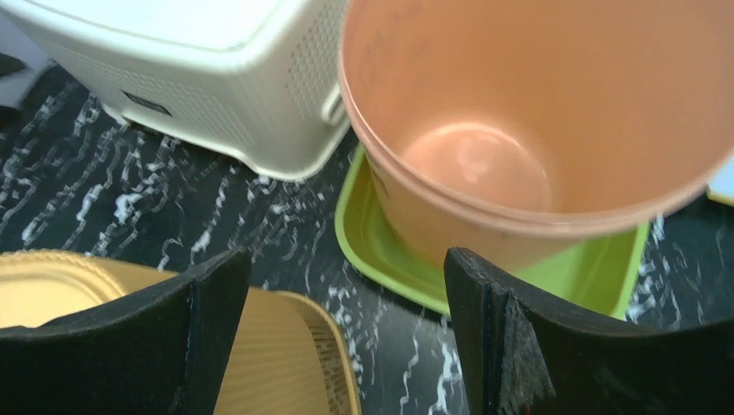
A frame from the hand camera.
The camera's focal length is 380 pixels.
depth to the surface at 72,294 (centimetres): 14
estimated 3D distance, the surface at 114,237 to the surface at 9,164 (centimetres): 21
estimated depth of the surface at 114,237 (centimetres): 47
the surface at 385,379 ↔ the surface at 140,332 distance (centimetres): 36
point-to-point distance the surface at 189,61–the surface at 192,18 (centimetres): 4
the surface at 385,379 observed depth (centimetres): 39
the surface at 192,18 distance from viewpoint (centimetres): 32
